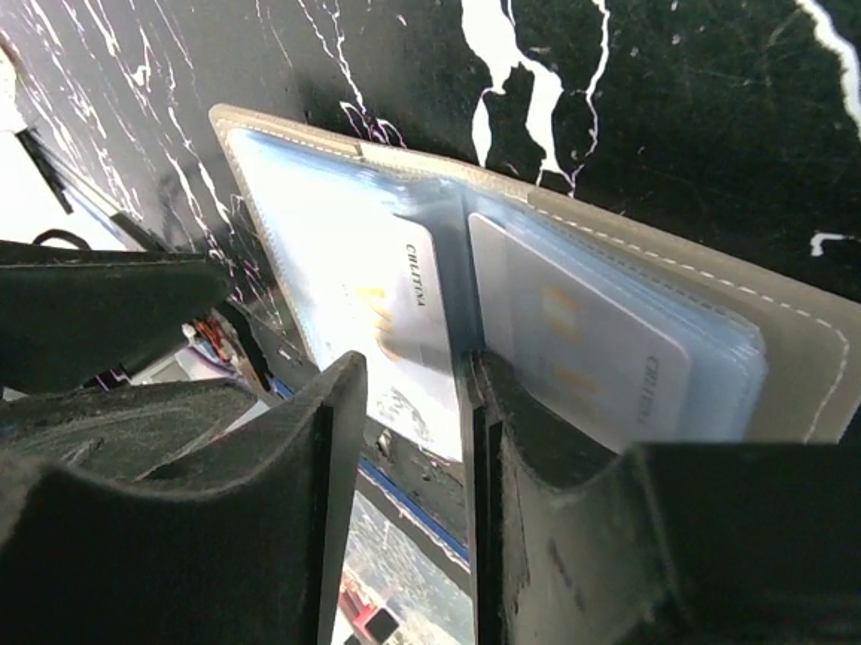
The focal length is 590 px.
In the picture, is moving to the card holder near column 773, row 358 from the centre a move away from or towards the left edge?
1) away from
2) towards
Answer: 1
Scanning sideways across the image, starting from which edge, left or right, would the pale credit card near column 604, row 368 turn up later?
1) right
2) left
Answer: 2
